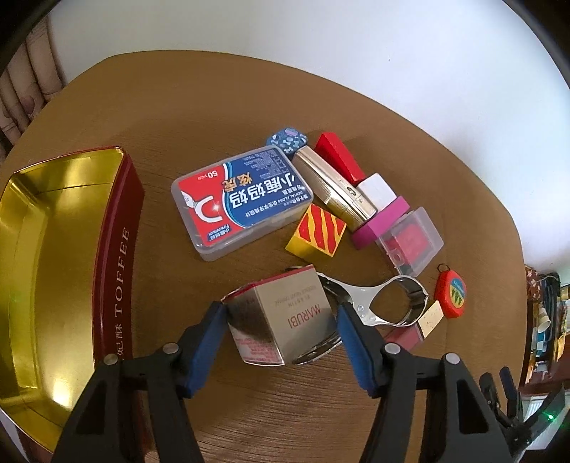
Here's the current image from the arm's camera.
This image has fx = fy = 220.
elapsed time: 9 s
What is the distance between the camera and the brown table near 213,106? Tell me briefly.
Close to 22.4 cm.
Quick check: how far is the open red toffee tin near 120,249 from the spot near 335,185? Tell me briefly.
17.4 cm or so.
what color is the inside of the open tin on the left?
The inside of the tin is gold.
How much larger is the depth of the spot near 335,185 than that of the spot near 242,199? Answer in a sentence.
The spot near 335,185 is farther by 3.3 cm.
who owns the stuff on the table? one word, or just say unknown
Unknown
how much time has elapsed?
9 s have elapsed.
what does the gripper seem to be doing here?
It seems to be picking up a small item from the clutter on the table.
